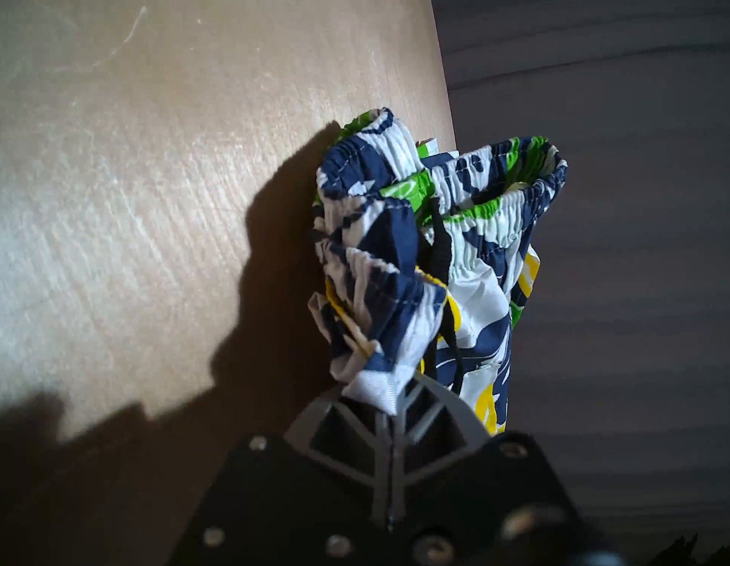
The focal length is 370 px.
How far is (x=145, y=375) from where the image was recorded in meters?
0.09

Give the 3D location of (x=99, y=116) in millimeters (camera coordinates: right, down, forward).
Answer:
(-60, -37, 75)

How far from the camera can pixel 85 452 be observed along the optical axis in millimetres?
70

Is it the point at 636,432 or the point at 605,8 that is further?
the point at 636,432

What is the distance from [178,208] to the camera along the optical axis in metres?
0.10

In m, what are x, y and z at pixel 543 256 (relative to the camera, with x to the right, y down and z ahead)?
(0.462, -0.067, 0.905)

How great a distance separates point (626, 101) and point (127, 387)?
0.98m

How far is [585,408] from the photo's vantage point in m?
1.00

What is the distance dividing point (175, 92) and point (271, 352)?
84 mm

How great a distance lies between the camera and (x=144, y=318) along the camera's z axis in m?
0.09

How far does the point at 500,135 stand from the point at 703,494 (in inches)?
54.14

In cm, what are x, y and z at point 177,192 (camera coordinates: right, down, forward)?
(-5.0, -2.4, 9.5)

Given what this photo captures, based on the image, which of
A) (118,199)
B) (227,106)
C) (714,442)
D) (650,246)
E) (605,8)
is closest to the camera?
(118,199)

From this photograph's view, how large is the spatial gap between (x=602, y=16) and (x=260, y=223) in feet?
3.07

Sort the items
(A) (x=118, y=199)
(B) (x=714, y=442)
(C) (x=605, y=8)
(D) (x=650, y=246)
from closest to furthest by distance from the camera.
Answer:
(A) (x=118, y=199)
(C) (x=605, y=8)
(D) (x=650, y=246)
(B) (x=714, y=442)

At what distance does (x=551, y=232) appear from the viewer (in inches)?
34.41

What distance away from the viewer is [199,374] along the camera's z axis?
99 millimetres

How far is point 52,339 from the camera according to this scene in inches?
2.62

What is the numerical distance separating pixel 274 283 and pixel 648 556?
189.4 centimetres

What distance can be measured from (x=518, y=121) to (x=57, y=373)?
3.087 ft

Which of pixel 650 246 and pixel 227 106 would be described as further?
pixel 650 246

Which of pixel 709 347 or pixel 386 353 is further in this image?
pixel 709 347

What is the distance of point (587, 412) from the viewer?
1004 millimetres
